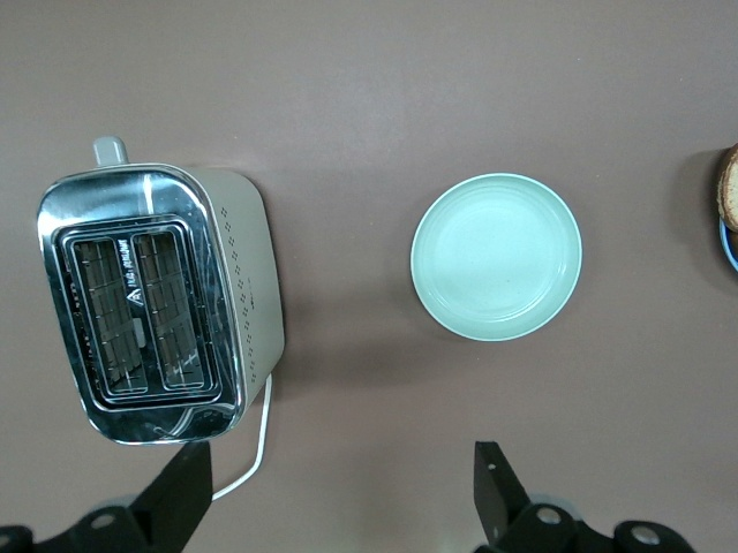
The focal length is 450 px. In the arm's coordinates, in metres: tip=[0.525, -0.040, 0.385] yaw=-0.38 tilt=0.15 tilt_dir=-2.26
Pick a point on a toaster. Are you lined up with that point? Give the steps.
Toaster: at (157, 252)
Spot straight below the gripper: (378, 258)
Gap right in the picture ≈ -0.184 m
Gap up in the picture ≈ 0.038 m
Picture right, in the arm's axes = (cos(yaw), sin(yaw)) = (cos(-0.38), sin(-0.38)) = (0.929, -0.371)
Picture up, in the arm's axes = (-sin(yaw), cos(yaw)) = (0.371, 0.929)
Move = gap right * picture right + gap up * picture up = -0.184 * (0.929, -0.371) + 0.038 * (0.371, 0.929) = (-0.157, 0.104) m
Goal = tip + move = (0.525, -0.040) + (-0.157, 0.104) = (0.368, 0.064) m
Length of the move = sqrt((-0.157)^2 + 0.104^2) = 0.188 m
Lined up (within 0.02 m)? 0.188 >= 0.02, so no
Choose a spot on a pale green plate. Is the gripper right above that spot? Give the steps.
Pale green plate: at (496, 256)
Spot straight below the gripper: (378, 258)
Gap right in the picture ≈ 0.141 m
Gap up in the picture ≈ 0.000 m
Picture right, in the arm's axes = (cos(yaw), sin(yaw)) = (cos(-0.38), sin(-0.38)) = (0.929, -0.371)
Picture up, in the arm's axes = (-sin(yaw), cos(yaw)) = (0.371, 0.929)
Move = gap right * picture right + gap up * picture up = 0.141 * (0.929, -0.371) + 0.000 * (0.371, 0.929) = (0.131, -0.052) m
Goal = tip + move = (0.525, -0.040) + (0.131, -0.052) = (0.656, -0.092) m
Length of the move = sqrt(0.131^2 + (-0.052)^2) = 0.141 m
Lined up (within 0.02 m)? 0.141 >= 0.02, so no
